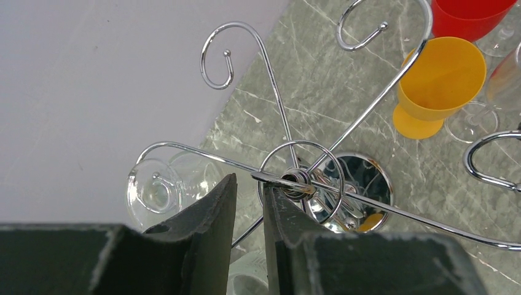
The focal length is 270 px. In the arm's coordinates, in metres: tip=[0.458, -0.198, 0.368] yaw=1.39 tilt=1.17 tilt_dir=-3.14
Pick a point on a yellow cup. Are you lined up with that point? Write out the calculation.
Yellow cup: pixel (442, 82)
Where the gripper would land if lowered vertically: (336, 204)
Offset right in the picture: about 0.161 m
Offset up in the picture: about 0.155 m
Picture right, in the arm's axes = (cos(yaw), sin(yaw)) = (cos(1.39), sin(1.39)) = (0.180, 0.984)
Picture up, in the arm's axes = (-sin(yaw), cos(yaw)) = (-0.984, 0.180)
Move = offset right * picture right + offset up * picture up = 0.161 * (0.180, 0.984) + 0.155 * (-0.984, 0.180) = (-0.124, 0.186) m
New position = tip + move = (0.458, -0.198) + (-0.124, 0.186) = (0.334, -0.012) m
Distance to move = sqrt((-0.124)^2 + 0.186^2) = 0.224 m
Lined up (within 0.02 m)? 0.224 >= 0.02, so no
